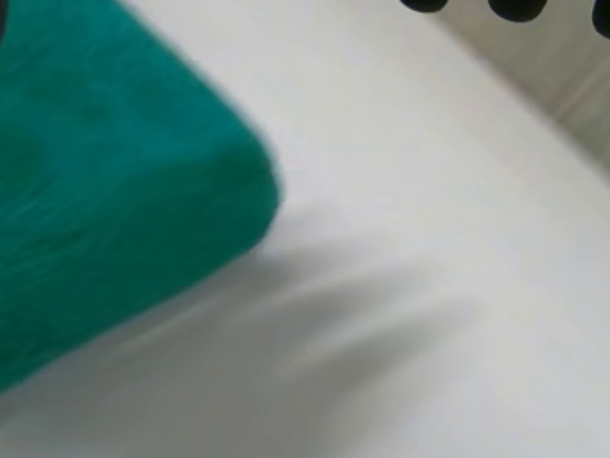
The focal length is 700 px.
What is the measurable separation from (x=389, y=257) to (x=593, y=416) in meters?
0.113

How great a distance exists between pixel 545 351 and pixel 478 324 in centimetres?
4.0

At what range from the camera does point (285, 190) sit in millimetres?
312

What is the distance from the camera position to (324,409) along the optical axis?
225 millimetres

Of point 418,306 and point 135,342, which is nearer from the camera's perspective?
point 135,342

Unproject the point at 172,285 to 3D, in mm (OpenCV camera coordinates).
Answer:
(-44, 19, 229)

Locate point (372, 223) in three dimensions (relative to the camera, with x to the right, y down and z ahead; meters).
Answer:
(0.031, -0.002, 0.326)

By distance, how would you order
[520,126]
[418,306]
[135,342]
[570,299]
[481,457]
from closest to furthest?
[135,342] < [481,457] < [418,306] < [570,299] < [520,126]

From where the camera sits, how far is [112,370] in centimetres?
19.6

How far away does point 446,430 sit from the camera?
0.248 metres

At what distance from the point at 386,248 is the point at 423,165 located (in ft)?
0.349

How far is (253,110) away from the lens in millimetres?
350

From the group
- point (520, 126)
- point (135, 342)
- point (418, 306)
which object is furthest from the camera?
point (520, 126)

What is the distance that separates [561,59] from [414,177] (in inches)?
11.90

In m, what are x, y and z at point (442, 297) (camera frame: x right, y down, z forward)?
(0.061, 0.031, 0.311)

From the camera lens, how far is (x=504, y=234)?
39.4 cm

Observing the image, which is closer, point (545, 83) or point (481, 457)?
point (481, 457)

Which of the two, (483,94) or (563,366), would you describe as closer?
(563,366)

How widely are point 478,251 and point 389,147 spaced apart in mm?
81

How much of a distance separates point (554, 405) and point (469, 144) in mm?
224

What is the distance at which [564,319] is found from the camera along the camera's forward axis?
1.167ft

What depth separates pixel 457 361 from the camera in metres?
0.282

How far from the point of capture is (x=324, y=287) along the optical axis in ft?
0.896
